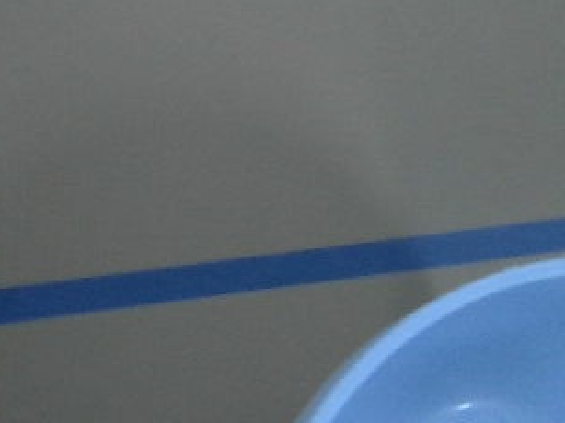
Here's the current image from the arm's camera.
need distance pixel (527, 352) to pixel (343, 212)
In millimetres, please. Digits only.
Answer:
70
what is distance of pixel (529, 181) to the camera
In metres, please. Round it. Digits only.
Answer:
0.27
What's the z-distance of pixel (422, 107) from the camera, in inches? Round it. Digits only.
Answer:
10
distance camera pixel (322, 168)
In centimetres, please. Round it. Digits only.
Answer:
25
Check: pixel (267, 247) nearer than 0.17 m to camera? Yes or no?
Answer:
No.
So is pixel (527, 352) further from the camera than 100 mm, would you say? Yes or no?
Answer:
Yes.
